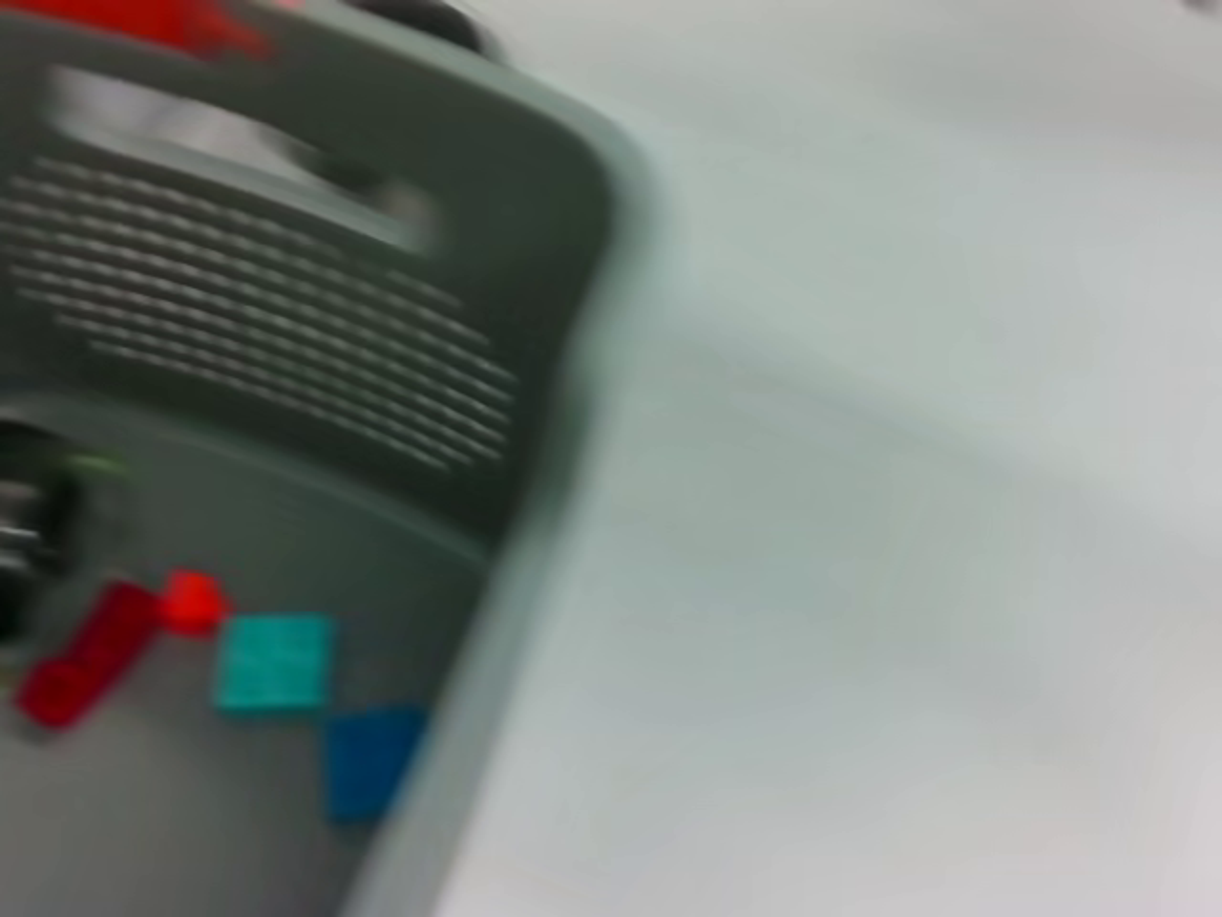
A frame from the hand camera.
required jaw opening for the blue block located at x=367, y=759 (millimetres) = 25
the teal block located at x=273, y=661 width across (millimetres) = 35
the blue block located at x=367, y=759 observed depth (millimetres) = 360
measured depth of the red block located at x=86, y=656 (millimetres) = 366
